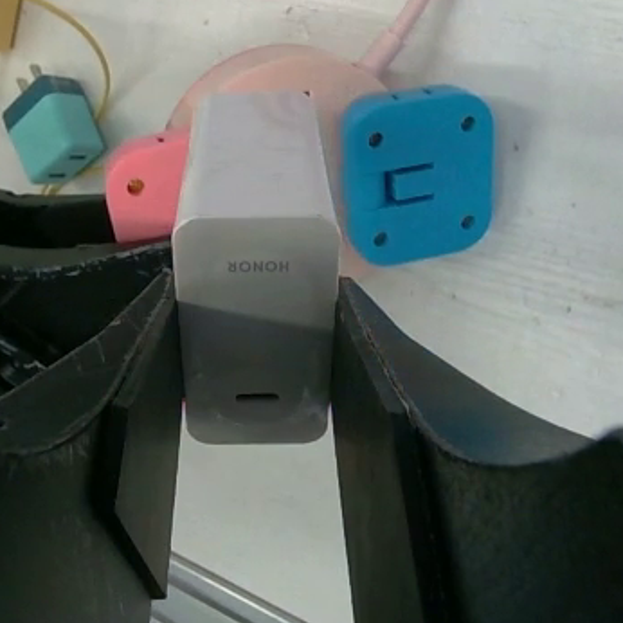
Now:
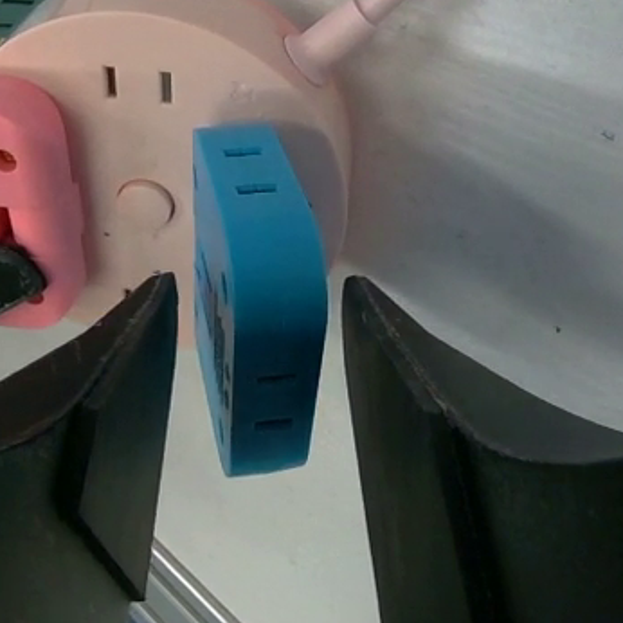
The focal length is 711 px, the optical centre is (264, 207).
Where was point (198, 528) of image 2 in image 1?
[229, 533]
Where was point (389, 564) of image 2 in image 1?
on the gripper
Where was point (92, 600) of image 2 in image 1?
on the gripper
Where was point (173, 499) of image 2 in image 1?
[205, 517]
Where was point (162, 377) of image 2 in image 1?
on the gripper
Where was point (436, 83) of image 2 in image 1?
hidden
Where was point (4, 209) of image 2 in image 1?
hidden
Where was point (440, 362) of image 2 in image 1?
on the gripper
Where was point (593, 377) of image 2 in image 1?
[477, 318]
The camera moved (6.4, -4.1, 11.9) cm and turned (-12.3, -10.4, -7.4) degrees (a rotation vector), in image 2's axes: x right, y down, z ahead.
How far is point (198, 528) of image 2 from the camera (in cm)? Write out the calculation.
Match in image 1: (229, 533)
Lens distortion: small
Corrected for the turn = (229, 533) rotated by (12.3, 10.4, 7.4) degrees = (327, 365)
Parallax in y = 365 - 528 = -163 px
Pixels from centre = 365 - 207 = 158 px
Depth = (focal length * move down - pixels from centre * move ahead) / parallax = (711 * (-4.1) - 158 * 11.9) / (-163) = (-2915.1 - 1880.2) / (-163) = -4795.3 / (-163) = 29.4 cm
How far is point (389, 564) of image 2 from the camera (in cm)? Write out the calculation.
Match in image 1: it moves with the camera, so can't triangulate
Depth by eye ~ 8.9 cm
